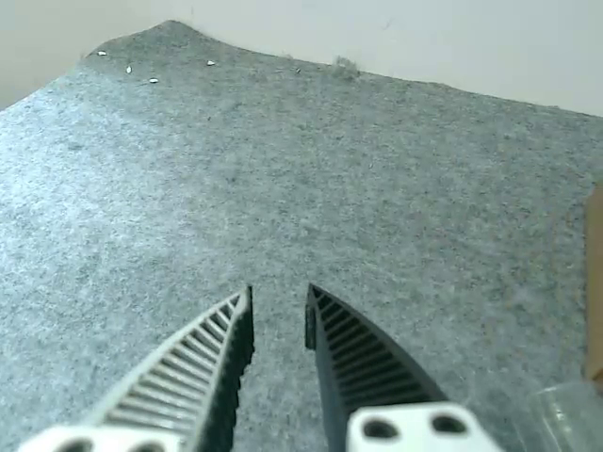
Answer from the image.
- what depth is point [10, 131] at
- 445 mm
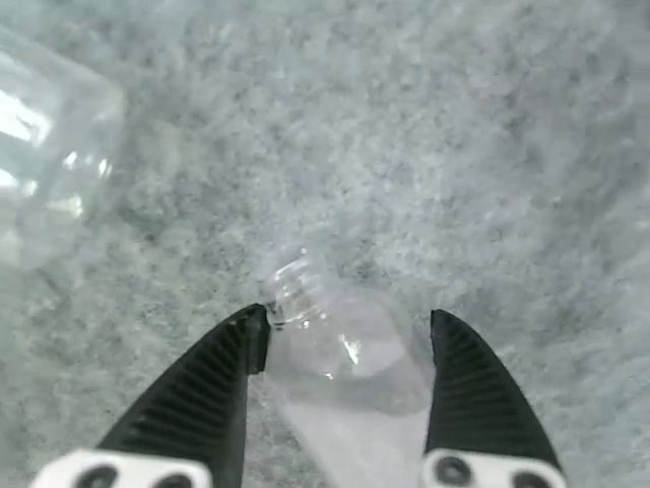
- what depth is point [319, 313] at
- 126 mm
